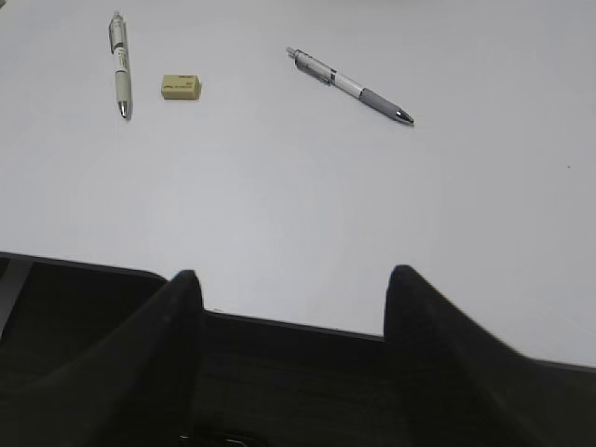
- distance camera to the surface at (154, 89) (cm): 44
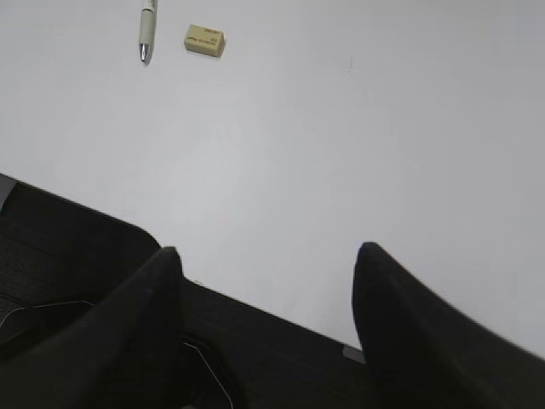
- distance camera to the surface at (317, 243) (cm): 33
